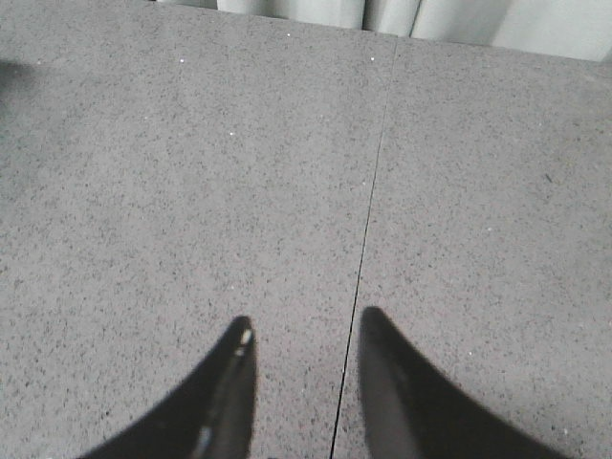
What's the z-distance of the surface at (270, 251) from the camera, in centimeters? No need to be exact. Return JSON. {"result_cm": 42}
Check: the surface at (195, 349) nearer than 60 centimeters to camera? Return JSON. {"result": true}
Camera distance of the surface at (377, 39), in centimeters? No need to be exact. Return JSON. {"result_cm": 57}
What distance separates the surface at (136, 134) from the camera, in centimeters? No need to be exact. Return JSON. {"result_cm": 49}
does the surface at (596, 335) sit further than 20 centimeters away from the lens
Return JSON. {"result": true}
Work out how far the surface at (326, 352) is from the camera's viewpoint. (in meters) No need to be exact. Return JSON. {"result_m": 0.37}
